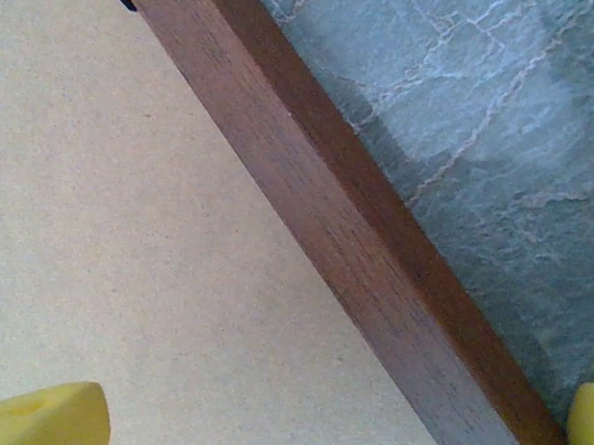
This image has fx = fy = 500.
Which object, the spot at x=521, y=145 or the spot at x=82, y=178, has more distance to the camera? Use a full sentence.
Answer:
Of the spot at x=521, y=145 and the spot at x=82, y=178, the more distant from the viewpoint is the spot at x=82, y=178.
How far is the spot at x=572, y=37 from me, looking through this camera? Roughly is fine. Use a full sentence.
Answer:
The depth of the spot at x=572, y=37 is 7cm.
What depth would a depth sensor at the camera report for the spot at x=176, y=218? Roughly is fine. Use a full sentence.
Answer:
From the lens, the spot at x=176, y=218 is about 13cm away.
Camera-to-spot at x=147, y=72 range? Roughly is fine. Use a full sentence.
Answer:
The estimated depth of the spot at x=147, y=72 from the camera is 12cm.
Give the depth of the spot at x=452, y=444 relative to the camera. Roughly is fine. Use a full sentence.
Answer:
The spot at x=452, y=444 lies at roughly 8cm from the camera.
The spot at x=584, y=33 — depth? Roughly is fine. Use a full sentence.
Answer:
From where the picture was taken, the spot at x=584, y=33 is about 7cm away.
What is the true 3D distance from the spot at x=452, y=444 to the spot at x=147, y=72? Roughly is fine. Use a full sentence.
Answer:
The real-world distance between the spot at x=452, y=444 and the spot at x=147, y=72 is approximately 10cm.
